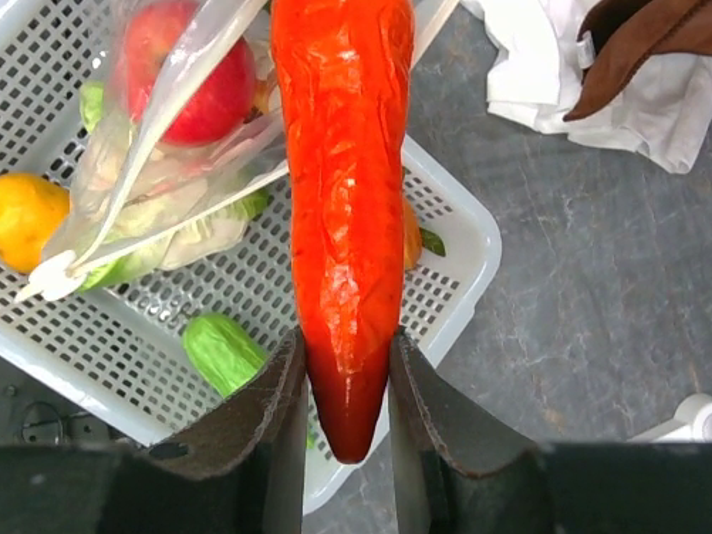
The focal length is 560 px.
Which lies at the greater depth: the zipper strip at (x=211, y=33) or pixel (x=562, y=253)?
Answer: That would be pixel (x=562, y=253).
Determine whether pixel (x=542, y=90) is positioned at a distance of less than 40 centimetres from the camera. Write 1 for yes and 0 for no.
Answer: 0
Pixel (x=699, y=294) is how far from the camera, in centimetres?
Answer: It's 57.4 centimetres away.
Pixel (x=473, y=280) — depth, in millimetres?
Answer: Depth: 400 millimetres.
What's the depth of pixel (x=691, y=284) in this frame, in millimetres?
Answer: Looks like 571 millimetres.
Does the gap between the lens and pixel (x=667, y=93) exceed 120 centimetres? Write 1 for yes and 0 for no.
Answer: 0
